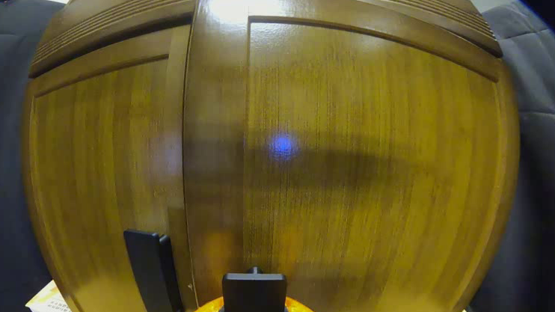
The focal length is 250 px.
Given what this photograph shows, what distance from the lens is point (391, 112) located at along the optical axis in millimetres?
151

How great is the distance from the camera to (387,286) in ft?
0.530

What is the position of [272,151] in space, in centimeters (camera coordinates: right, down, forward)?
(-0.3, -0.3, 15.4)

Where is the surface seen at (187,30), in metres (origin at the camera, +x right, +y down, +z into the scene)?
(-0.068, -0.121, 0.162)

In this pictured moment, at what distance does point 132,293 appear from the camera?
18.6cm

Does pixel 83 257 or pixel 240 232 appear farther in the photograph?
pixel 83 257

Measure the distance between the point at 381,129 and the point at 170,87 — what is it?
0.508 ft

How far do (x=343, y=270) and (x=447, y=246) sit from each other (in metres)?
0.101

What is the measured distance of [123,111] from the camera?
169 mm

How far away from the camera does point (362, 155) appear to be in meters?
0.155

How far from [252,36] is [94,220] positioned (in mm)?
231

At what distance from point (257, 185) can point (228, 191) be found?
0.064 ft

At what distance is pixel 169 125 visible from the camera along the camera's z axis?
0.167 m

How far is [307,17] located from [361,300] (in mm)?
257

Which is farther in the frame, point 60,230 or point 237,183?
point 60,230

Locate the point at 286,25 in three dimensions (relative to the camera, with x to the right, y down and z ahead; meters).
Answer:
(0.008, -0.105, 0.146)

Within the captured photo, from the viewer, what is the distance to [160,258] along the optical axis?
0.146 m

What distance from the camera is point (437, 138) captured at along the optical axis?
0.151 metres

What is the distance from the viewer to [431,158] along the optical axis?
0.153 meters

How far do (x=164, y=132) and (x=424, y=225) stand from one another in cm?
21.7

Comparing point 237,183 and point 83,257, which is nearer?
point 237,183
